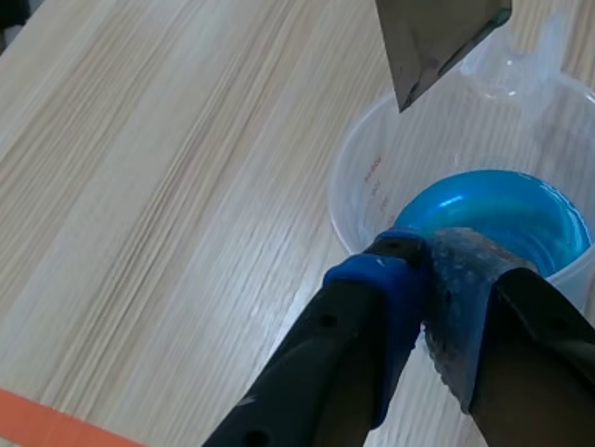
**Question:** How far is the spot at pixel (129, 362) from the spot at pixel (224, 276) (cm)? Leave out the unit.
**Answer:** 6.0

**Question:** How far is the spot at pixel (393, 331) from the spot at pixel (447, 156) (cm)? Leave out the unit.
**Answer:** 14.4

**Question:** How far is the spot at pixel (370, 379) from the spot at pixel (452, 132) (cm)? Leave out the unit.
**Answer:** 14.8

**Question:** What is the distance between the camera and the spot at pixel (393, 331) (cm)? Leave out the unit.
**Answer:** 10.6

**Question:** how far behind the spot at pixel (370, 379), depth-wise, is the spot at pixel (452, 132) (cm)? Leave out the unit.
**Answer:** 12.7

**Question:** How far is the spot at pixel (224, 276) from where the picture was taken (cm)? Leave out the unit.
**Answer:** 30.2

